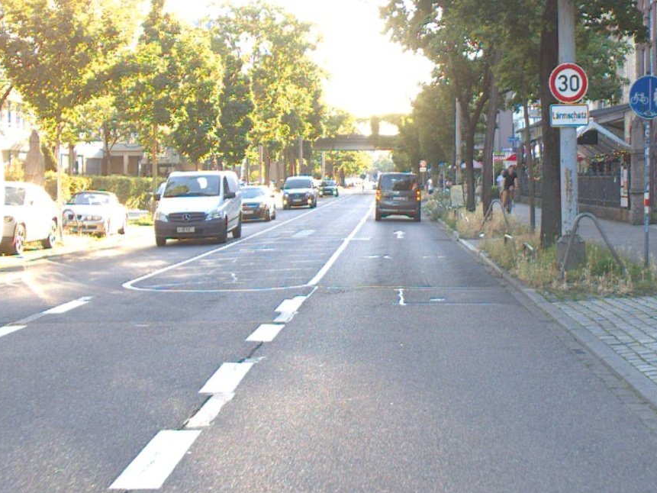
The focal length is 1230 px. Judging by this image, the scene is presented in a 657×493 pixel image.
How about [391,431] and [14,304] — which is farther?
[14,304]

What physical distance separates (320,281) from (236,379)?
9.34 metres

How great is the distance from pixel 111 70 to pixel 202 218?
4784mm

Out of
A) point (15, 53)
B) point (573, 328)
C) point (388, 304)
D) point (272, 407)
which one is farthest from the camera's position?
point (15, 53)

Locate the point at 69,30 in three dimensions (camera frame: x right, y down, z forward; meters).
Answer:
(-6.80, -5.40, 32.59)

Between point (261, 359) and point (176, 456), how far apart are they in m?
3.67

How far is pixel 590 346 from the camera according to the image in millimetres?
11344

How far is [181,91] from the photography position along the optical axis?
4928 cm

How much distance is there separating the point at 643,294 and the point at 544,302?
1301 mm

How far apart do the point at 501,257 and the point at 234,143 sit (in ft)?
160

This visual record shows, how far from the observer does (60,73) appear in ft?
110

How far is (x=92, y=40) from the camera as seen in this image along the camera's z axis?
108 feet

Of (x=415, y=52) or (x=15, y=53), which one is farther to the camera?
(x=415, y=52)

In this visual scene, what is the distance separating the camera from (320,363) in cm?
1046

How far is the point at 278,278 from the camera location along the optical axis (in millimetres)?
19517

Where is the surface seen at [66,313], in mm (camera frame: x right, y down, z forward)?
(-3132, 753, 15041)

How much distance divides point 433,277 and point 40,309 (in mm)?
6626

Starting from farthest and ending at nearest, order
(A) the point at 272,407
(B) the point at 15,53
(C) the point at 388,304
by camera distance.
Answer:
(B) the point at 15,53
(C) the point at 388,304
(A) the point at 272,407

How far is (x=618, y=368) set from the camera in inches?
396

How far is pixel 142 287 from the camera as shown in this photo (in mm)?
18489

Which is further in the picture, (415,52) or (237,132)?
(237,132)

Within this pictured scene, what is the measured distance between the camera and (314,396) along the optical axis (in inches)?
345

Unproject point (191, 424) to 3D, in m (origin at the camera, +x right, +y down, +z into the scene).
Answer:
(-0.86, 1.06, 7.90)
